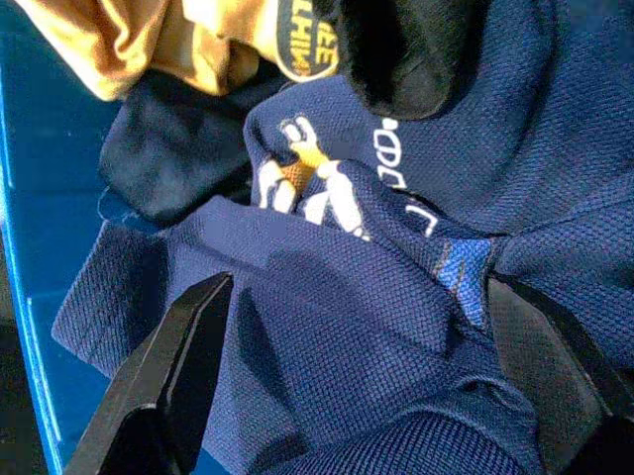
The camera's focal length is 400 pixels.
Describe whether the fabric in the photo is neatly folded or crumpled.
The fabric is crumpled and piled up loosely.
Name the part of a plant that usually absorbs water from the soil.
The roots
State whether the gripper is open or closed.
It is open.
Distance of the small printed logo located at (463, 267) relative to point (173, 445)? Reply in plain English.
Point (173, 445) and the small printed logo located at (463, 267) are 0.078 metres apart.
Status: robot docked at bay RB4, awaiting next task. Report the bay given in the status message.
RB4
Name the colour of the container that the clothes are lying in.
The container is blue.
